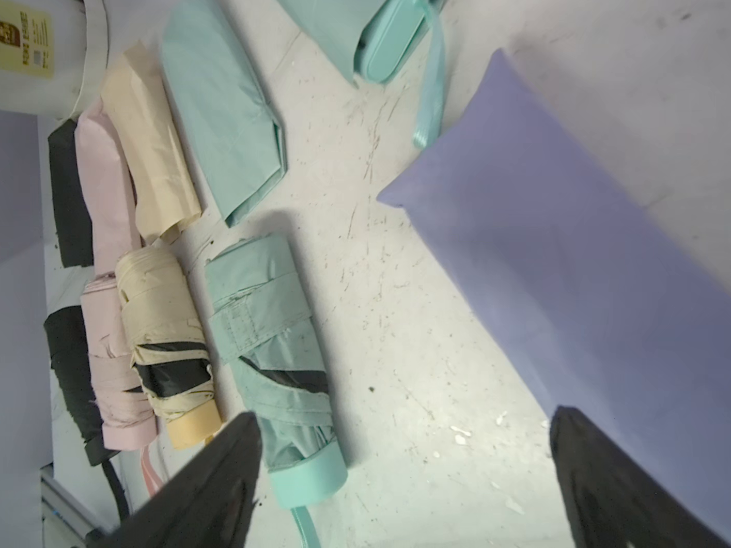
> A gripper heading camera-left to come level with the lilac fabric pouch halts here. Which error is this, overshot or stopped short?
Overshot
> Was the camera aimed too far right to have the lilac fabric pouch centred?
No
